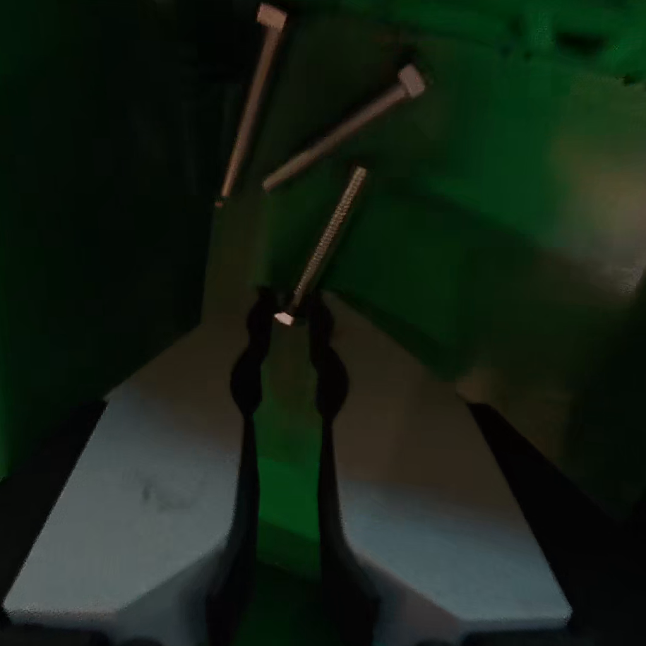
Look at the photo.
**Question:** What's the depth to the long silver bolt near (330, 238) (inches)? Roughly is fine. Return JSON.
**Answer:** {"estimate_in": 6}

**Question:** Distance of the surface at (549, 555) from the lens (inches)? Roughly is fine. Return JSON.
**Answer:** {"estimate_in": 3}

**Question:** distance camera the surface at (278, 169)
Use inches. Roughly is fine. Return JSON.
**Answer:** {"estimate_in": 5}

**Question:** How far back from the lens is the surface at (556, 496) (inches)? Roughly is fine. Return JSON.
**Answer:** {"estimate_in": 3}

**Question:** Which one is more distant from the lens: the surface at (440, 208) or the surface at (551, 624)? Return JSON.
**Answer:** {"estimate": "surface at (440, 208)"}

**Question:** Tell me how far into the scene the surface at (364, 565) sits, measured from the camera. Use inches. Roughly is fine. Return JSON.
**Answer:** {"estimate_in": 3}

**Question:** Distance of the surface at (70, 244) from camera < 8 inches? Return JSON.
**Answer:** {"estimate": true}

